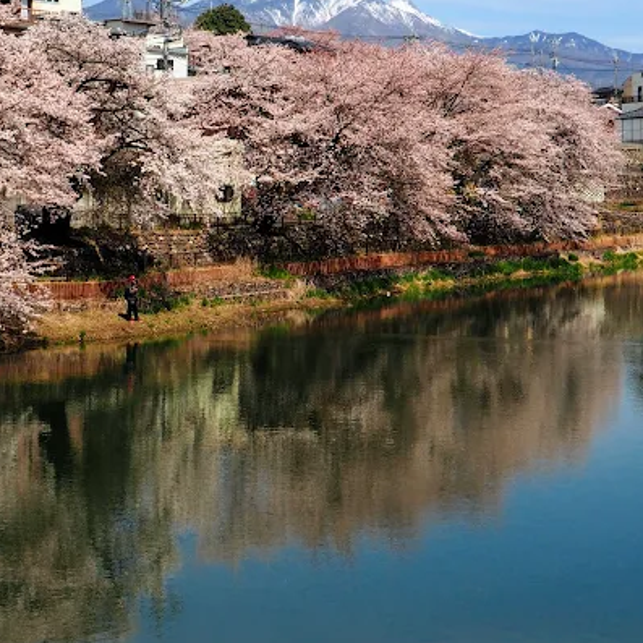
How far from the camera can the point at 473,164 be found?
191 feet

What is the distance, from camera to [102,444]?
72.3 ft

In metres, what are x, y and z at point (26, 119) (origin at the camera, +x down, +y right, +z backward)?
(-5.27, -7.67, -30.96)

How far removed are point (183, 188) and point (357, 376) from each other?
10567mm

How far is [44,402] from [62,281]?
10.5 metres

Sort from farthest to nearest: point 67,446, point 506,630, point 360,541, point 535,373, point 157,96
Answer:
point 157,96, point 535,373, point 67,446, point 360,541, point 506,630

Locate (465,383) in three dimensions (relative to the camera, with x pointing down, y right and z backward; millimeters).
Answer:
(1473, 3456, -29122)

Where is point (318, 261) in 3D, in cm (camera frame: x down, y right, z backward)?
(-230, -13, -4620)

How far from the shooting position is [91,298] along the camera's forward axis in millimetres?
35206

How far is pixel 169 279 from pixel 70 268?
3357 millimetres

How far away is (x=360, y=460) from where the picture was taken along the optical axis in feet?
68.8

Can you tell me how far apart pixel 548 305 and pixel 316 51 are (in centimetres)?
1677

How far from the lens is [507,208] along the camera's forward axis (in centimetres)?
5862

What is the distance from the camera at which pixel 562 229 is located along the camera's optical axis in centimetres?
6460

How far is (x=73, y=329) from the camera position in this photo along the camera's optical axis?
33162 mm

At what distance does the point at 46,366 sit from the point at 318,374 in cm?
670

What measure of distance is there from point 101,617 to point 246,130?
32859 mm

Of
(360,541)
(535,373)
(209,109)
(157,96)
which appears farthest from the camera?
(209,109)

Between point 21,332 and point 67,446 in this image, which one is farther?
point 21,332

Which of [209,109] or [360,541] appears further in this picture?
[209,109]

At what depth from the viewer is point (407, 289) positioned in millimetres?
49208

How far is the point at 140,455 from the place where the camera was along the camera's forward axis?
21.4 m

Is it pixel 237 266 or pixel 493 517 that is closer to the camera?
pixel 493 517
